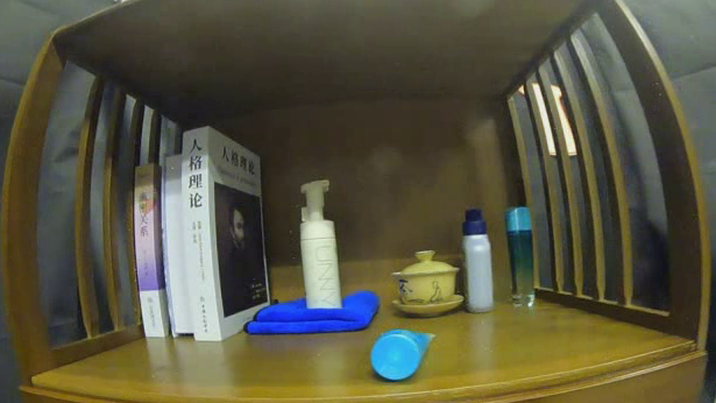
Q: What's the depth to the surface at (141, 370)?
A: approx. 25 centimetres
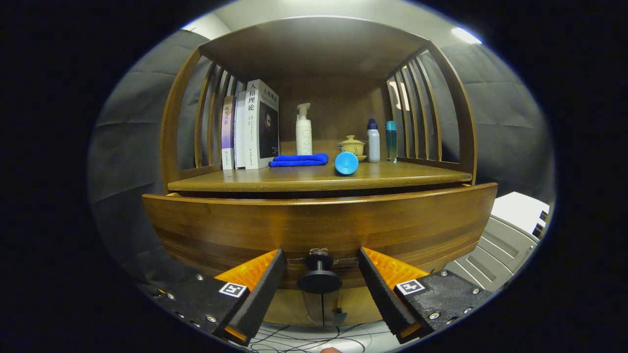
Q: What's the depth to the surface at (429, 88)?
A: approx. 25 centimetres
